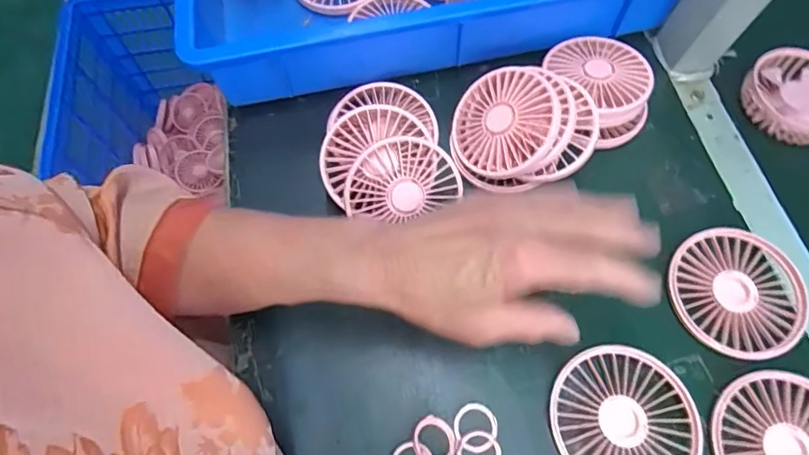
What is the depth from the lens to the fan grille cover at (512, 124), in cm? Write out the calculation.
Edges: (503, 67), (503, 180)
Actual span across the view ≈ 8.7 cm
Apparent span = 180 - 67 = 113 px
Focal length ≈ 500 px
Distance from the camera = focal length × actual span / apparent span = 500 × 8.7 / 113 = 38.5 cm
